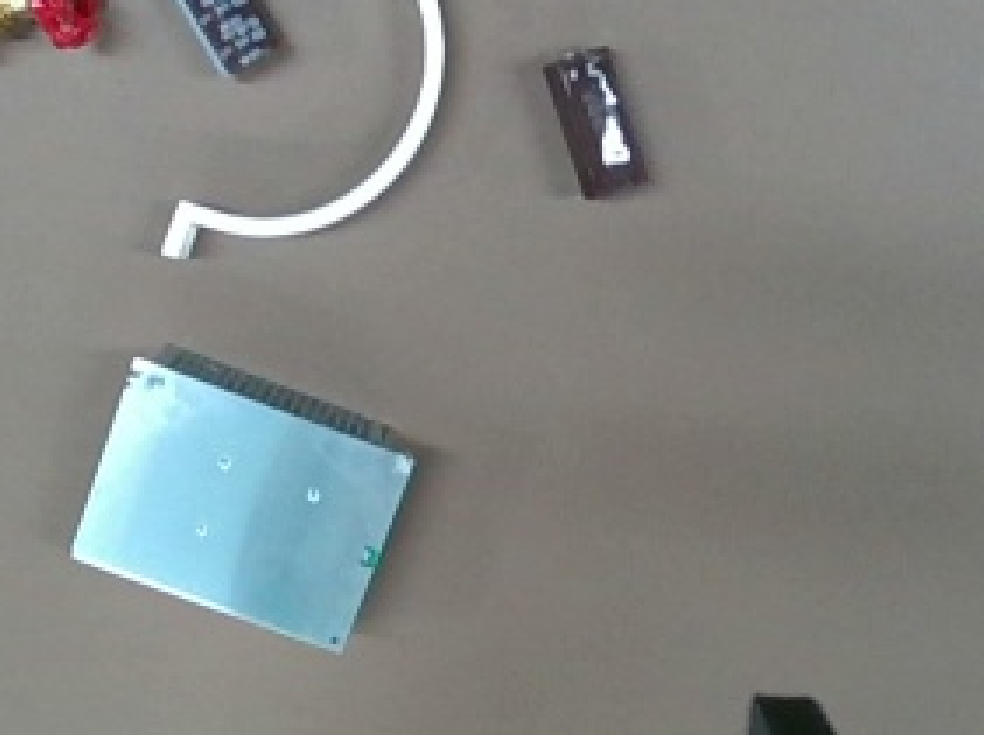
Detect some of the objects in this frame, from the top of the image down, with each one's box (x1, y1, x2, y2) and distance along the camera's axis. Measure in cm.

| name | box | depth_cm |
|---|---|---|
| black capacitor | [543, 46, 648, 200] | 58.3 |
| silver metal box | [74, 346, 417, 651] | 59.7 |

